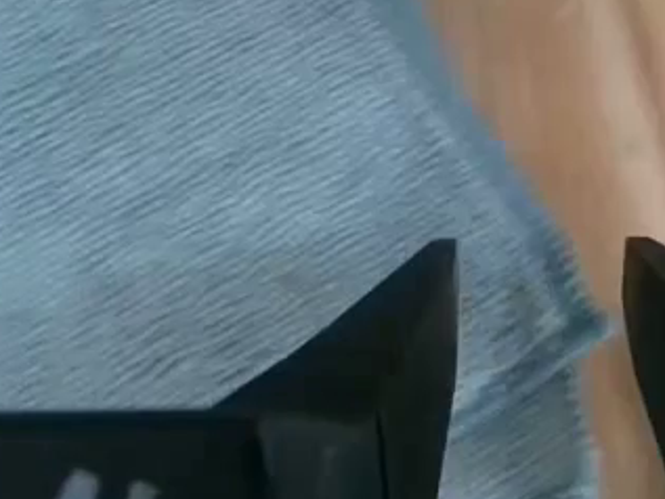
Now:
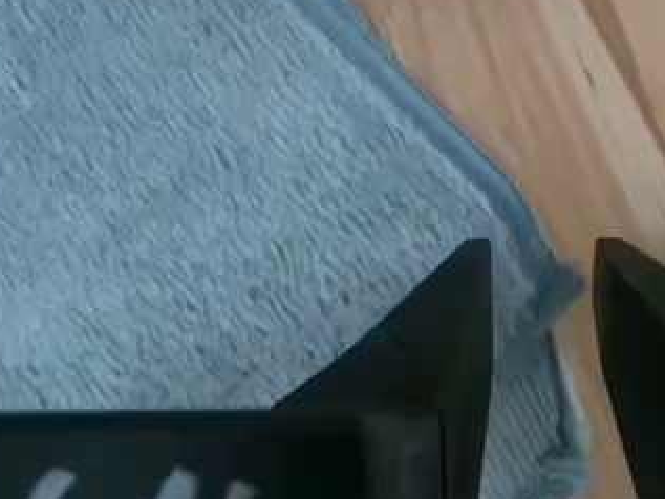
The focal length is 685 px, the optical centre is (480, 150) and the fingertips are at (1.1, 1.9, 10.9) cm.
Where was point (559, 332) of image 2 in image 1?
[581, 364]
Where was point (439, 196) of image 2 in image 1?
[475, 221]
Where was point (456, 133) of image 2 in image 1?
[503, 166]
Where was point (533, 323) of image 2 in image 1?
[552, 355]
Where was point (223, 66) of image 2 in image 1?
[291, 56]
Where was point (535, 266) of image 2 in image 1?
[566, 303]
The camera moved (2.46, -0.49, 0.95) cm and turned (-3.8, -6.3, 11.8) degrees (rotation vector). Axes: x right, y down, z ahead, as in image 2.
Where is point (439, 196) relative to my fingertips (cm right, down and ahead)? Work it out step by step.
In image 1: (475, 221)
Lens distortion: small
With the camera's turn undone = (475, 221) rotated by (3.8, 6.3, -11.8) degrees = (560, 168)
Parallax in x = 560 - 439 = 121 px
Pixels from centre = 560 - 480 = 80 px
Depth = (focal length × move right - pixels from centre × move ahead) / parallax = (685 × 2.46 - 80 × 0.95) / 121 = (1685.1 - 76) / 121 = 1609.1 / 121 = 13.3 cm
Right of the camera = (x - centre x) × depth / focal length = (439 - 480) × 13.3 / 685 = -0.8 cm
Down from the camera = (y - centre y) × depth / focal length = (196 - 150) × 13.3 / 685 = 0.9 cm
Offset = (right, down, depth) - fingertips = (-0.8, 0.9, 13.3) - (1.1, 1.9, 10.9) = (-1.9, -1.0, 2.4) cm
Is that point where the fingertips would close? no
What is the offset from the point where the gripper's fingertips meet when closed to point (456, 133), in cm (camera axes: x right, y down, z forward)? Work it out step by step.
In image 1: (503, 166)
Lens distortion: small
With the camera's turn undone = (503, 166) rotated by (3.8, 6.3, -11.8) degrees = (577, 108)
Parallax in x = 577 - 456 = 121 px
Pixels from centre = 577 - 480 = 97 px
Depth = (focal length × move right - pixels from centre × move ahead) / parallax = (685 × 2.46 - 97 × 0.95) / 121 = (1685.1 - 92.15) / 121 = 1592.95 / 121 = 13.2 cm
Right of the camera = (x - centre x) × depth / focal length = (456 - 480) × 13.2 / 685 = -0.5 cm
Down from the camera = (y - centre y) × depth / focal length = (133 - 150) × 13.2 / 685 = -0.3 cm
Offset = (right, down, depth) - fingertips = (-0.5, -0.3, 13.2) - (1.1, 1.9, 10.9) = (-1.6, -2.2, 2.3) cm
Is that point where the fingertips would close? no
